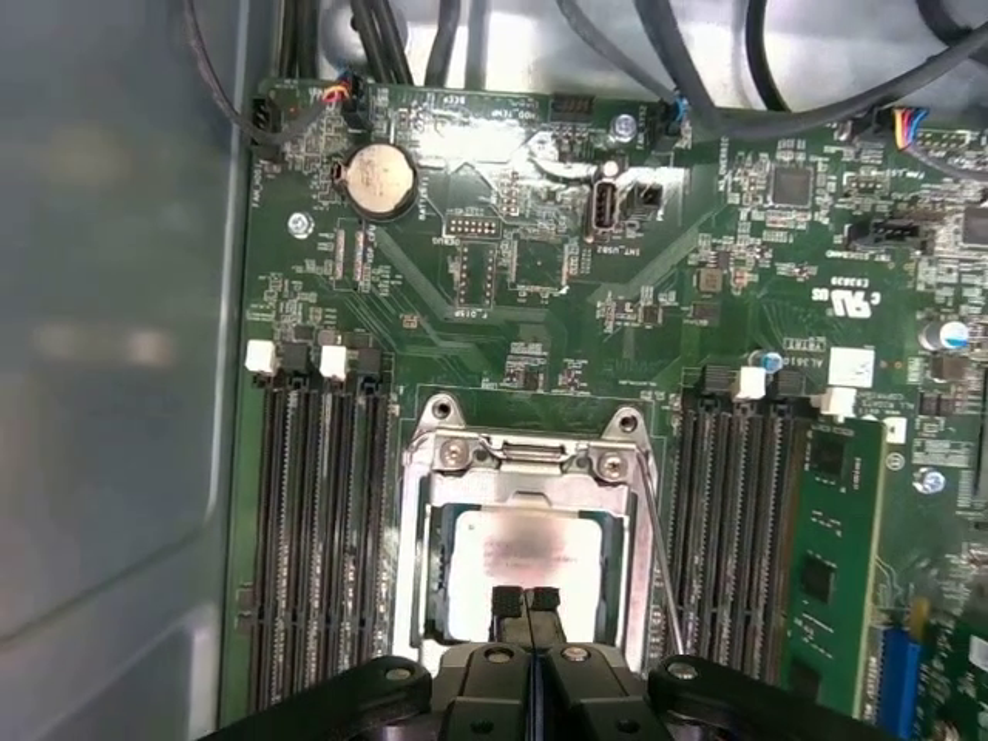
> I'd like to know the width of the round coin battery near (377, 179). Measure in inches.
0.9
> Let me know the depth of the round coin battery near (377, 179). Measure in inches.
7.0
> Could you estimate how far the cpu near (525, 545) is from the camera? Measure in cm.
17.7
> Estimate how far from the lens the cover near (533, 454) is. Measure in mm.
178
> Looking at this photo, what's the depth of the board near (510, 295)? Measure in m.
0.183
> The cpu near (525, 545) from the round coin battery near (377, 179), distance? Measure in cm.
11.4
